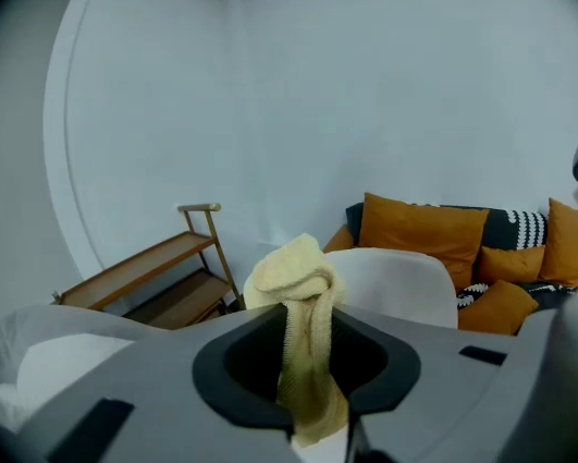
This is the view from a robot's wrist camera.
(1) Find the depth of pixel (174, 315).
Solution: Around 57.5 cm
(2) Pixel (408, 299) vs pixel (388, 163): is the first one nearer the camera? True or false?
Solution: True
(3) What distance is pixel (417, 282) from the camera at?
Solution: Around 16.8 cm
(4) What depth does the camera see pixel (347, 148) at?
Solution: Around 70.9 cm
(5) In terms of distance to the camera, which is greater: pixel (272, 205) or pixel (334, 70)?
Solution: Pixel (272, 205)
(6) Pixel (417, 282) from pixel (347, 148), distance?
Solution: Around 72.7 cm
